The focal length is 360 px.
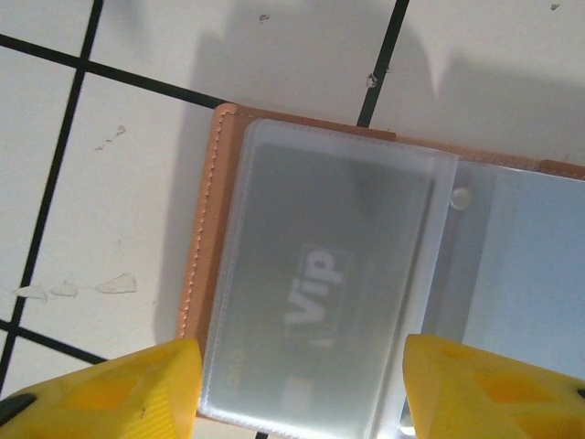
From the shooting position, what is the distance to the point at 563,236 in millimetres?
106

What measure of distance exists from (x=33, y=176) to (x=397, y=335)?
137 millimetres

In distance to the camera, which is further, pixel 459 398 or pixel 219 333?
pixel 219 333

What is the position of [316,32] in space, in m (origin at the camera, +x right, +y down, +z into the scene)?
(0.008, -0.062, 0.117)

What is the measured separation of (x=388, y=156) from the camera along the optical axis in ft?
0.362

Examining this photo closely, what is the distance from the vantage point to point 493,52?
11.1 cm

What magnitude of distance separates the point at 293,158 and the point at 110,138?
0.066 metres

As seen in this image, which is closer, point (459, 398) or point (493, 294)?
point (459, 398)

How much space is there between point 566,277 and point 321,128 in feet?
0.282

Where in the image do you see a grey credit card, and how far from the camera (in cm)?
[320,293], 11.2 cm

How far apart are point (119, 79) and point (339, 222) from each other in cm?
9.1

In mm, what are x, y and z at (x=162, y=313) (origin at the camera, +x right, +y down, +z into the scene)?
(-46, 31, 126)

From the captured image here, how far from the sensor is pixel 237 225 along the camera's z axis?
0.115m

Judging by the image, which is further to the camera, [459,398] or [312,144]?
[312,144]

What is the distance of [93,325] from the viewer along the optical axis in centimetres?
12.9

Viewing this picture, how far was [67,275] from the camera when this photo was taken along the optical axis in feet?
0.425

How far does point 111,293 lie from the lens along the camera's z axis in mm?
128

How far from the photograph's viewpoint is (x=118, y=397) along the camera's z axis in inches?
2.85
